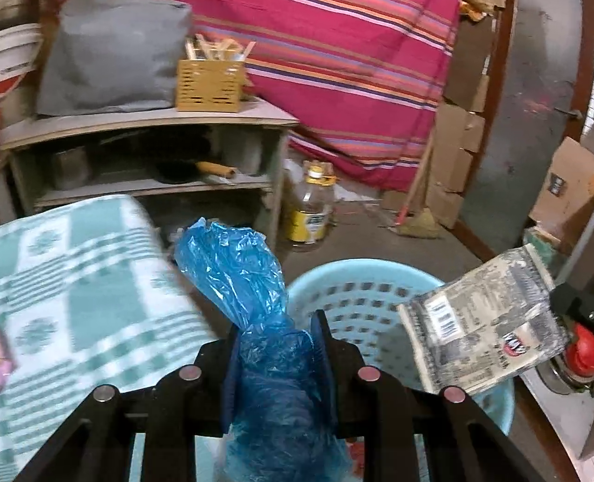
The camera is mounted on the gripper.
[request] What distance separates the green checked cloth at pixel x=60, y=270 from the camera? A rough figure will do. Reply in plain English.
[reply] The green checked cloth at pixel x=60, y=270 sits about 23 centimeters away.
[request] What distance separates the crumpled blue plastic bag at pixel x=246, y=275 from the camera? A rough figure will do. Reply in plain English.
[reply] The crumpled blue plastic bag at pixel x=246, y=275 sits about 13 centimeters away.
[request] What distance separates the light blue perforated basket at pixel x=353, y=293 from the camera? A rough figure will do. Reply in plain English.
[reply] The light blue perforated basket at pixel x=353, y=293 sits about 32 centimeters away.
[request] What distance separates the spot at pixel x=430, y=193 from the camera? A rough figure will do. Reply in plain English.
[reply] The spot at pixel x=430, y=193 sits about 149 centimeters away.
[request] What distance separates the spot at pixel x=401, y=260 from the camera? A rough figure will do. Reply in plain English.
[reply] The spot at pixel x=401, y=260 sits about 123 centimeters away.
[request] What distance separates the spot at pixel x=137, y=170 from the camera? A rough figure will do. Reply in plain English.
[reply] The spot at pixel x=137, y=170 sits about 73 centimeters away.
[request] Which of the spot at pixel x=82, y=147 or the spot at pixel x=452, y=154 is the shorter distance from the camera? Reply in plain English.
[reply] The spot at pixel x=82, y=147.
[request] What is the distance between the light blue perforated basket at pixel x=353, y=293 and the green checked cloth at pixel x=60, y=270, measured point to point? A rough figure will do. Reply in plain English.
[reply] Roughly 33 centimeters.
